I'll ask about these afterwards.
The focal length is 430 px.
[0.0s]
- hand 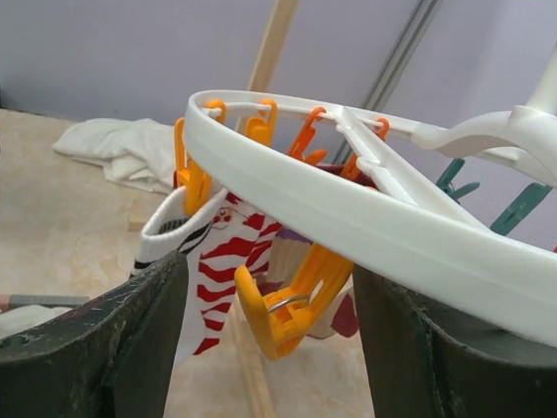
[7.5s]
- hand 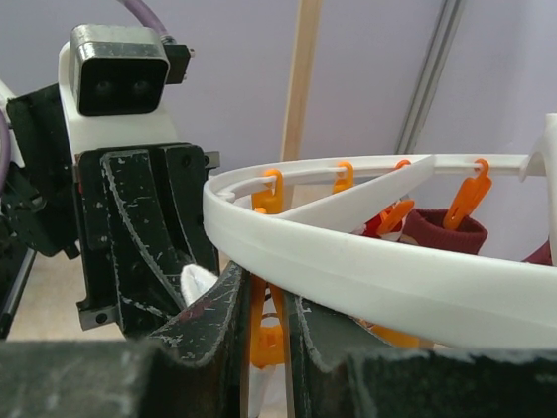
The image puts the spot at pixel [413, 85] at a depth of 87.7 centimetres.
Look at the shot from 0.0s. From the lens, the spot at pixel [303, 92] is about 89.7 centimetres away.
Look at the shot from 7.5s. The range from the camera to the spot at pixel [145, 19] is 24.0 centimetres.
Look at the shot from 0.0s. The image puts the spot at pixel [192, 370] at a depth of 55.9 centimetres.
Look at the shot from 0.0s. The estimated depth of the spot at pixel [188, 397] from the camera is 53.5 centimetres.
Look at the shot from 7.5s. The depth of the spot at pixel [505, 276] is 7.5 centimetres.
